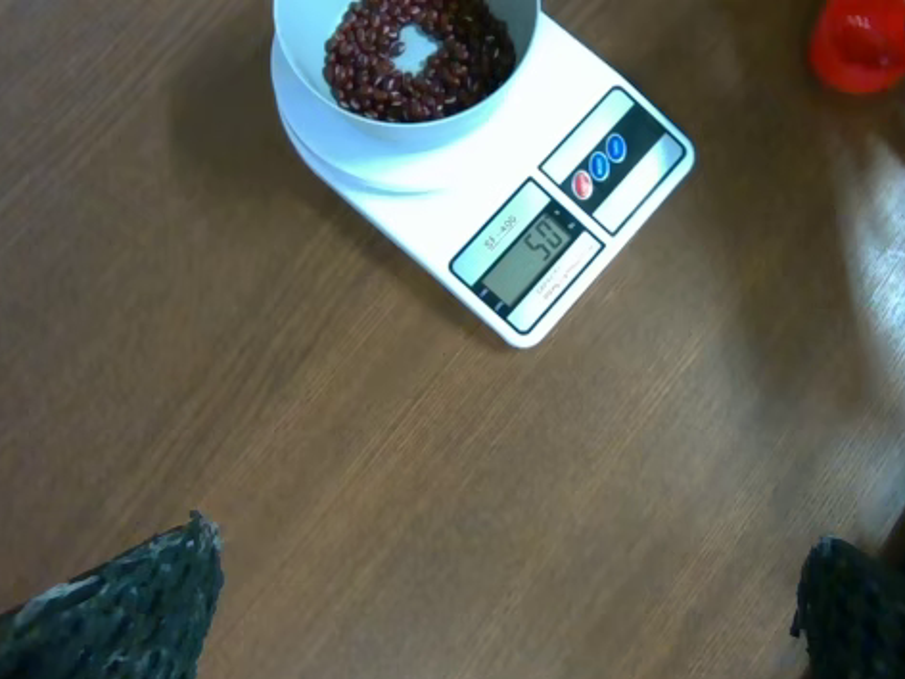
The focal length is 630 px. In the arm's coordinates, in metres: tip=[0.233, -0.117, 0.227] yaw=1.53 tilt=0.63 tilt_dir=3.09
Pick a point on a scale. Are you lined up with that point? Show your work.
Scale: at (555, 179)
Where the gripper would land if lowered vertically: (512, 489)
Offset right in the picture: about 0.021 m
Offset up in the picture: about 0.165 m
Picture right, in the arm's axes = (cos(yaw), sin(yaw)) = (cos(1.53), sin(1.53)) = (0.041, 0.999)
Picture up, in the arm's axes = (-sin(yaw), cos(yaw)) = (-0.999, 0.041)
Move = offset right * picture right + offset up * picture up = 0.021 * (0.041, 0.999) + 0.165 * (-0.999, 0.041) = (-0.164, 0.028) m
Target = tip + move = (0.233, -0.117) + (-0.164, 0.028) = (0.069, -0.089) m
Length of the move = sqrt((-0.164)^2 + 0.028^2) = 0.166 m
Lined up (within 0.02 m)? 0.166 >= 0.02, so no
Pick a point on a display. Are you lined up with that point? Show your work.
Display: at (543, 242)
Where the gripper would land if lowered vertically: (512, 489)
Offset right in the picture: about 0.015 m
Offset up in the picture: about 0.130 m
Picture right, in the arm's axes = (cos(yaw), sin(yaw)) = (cos(1.53), sin(1.53)) = (0.041, 0.999)
Picture up, in the arm's axes = (-sin(yaw), cos(yaw)) = (-0.999, 0.041)
Move = offset right * picture right + offset up * picture up = 0.015 * (0.041, 0.999) + 0.130 * (-0.999, 0.041) = (-0.129, 0.020) m
Target = tip + move = (0.233, -0.117) + (-0.129, 0.020) = (0.104, -0.097) m
Length of the move = sqrt((-0.129)^2 + 0.020^2) = 0.131 m
Lined up (within 0.02 m)? 0.131 >= 0.02, so no
